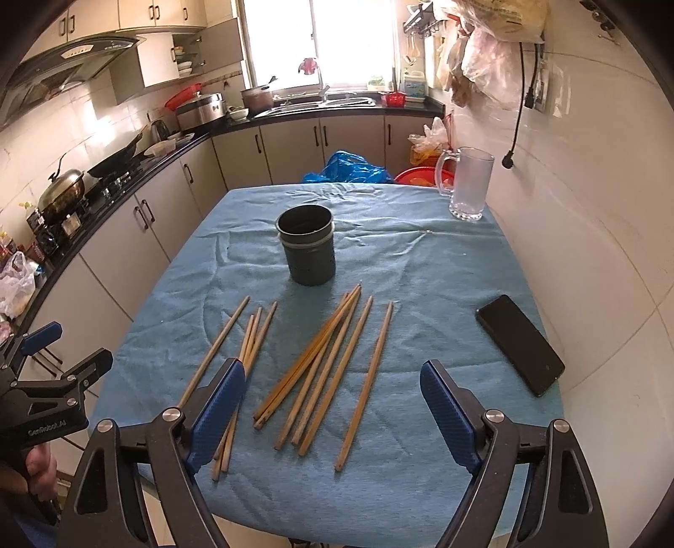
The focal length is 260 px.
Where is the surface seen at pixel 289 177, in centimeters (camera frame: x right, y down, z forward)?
(-28.2, -74.2, 156.3)

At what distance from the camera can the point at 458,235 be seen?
0.467m

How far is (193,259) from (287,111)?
1364 mm

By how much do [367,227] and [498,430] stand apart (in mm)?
464

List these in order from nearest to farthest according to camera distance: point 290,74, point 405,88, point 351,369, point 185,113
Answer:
point 351,369
point 185,113
point 405,88
point 290,74

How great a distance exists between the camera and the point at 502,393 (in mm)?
259

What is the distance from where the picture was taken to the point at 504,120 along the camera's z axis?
529 mm

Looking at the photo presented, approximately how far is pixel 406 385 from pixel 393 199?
0.435 meters

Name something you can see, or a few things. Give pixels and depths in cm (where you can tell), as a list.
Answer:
- dark round cup [310,249]: 34.9 cm
- clear glass mug [468,186]
- loose chopsticks [326,372]: 30.3 cm
- black phone [520,344]: 29.1 cm

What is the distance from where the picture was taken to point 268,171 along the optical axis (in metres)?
1.536

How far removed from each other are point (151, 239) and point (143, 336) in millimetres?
918

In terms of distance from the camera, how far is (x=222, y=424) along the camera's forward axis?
88mm

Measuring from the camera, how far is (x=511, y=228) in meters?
0.620

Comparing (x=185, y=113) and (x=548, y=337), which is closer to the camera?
(x=548, y=337)

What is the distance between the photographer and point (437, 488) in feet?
0.650

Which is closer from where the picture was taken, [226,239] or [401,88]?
[226,239]

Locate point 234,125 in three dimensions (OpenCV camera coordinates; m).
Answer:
(-0.618, -1.041, 1.297)

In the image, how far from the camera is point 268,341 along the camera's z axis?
1.131 feet
